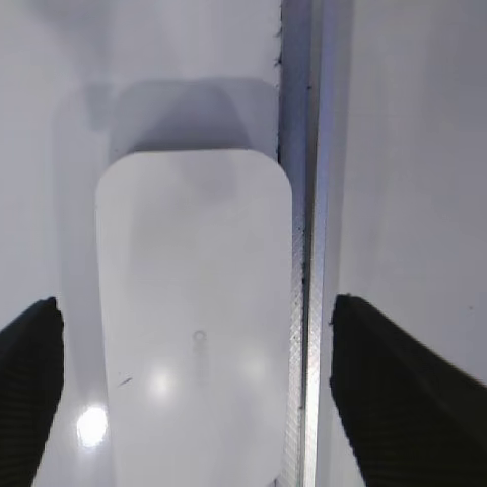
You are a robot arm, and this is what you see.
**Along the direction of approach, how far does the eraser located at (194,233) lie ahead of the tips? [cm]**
4.7 cm forward.

